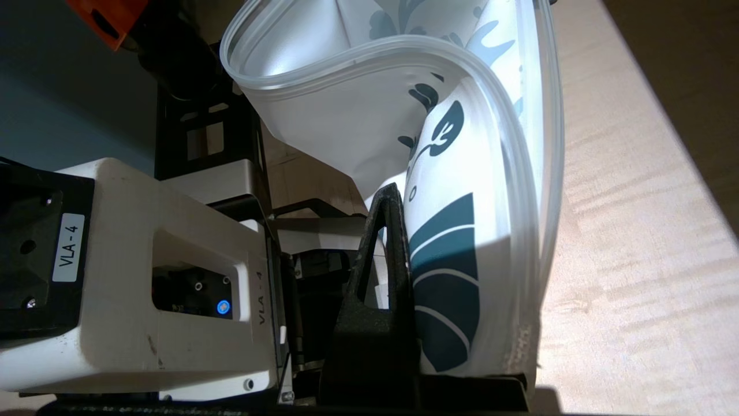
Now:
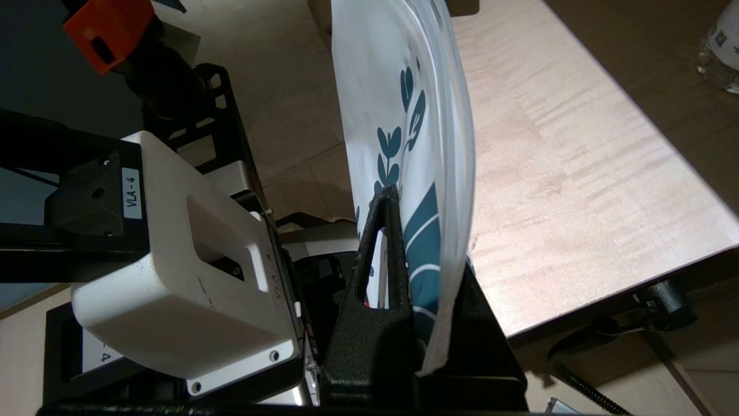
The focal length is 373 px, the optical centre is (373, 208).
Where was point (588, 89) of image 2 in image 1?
[656, 174]
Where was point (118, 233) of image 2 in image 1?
[41, 303]
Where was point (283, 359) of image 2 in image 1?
[256, 390]
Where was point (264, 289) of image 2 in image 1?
[245, 317]
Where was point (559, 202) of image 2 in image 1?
[584, 324]
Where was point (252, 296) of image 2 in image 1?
[226, 331]
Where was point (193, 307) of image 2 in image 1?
[134, 374]
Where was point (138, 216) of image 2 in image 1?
[72, 278]
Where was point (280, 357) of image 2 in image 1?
[255, 387]
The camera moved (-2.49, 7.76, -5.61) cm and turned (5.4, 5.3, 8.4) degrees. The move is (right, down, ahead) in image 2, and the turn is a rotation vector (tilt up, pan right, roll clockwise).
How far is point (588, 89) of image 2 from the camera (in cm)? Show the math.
Same point in image 1: (656, 174)
Lens distortion: small
Corrected for the turn = (656, 174) rotated by (-5.4, -5.3, -8.4) degrees = (598, 174)
Parallax in y = 174 - 89 = 85 px
Pixels from centre = 174 - 208 = -34 px
Depth = (focal length * move down - pixels from centre * move ahead) / parallax = (373 * 7.76 - (-34) * (-5.61)) / 85 = (2894.48 - 190.74) / 85 = 2703.74 / 85 = 31.8 cm
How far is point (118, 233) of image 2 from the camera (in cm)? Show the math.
Same point in image 1: (41, 303)
Lens distortion: small
Corrected for the turn = (41, 303) rotated by (-5.4, -5.3, -8.4) degrees = (-18, 410)
Parallax in y = 410 - 233 = 177 px
Pixels from centre = 410 - 208 = 202 px
Depth = (focal length * move down - pixels from centre * move ahead) / parallax = (373 * 7.76 - 202 * (-5.61)) / 177 = (2894.48 - (-1133.22)) / 177 = 4027.7 / 177 = 22.8 cm
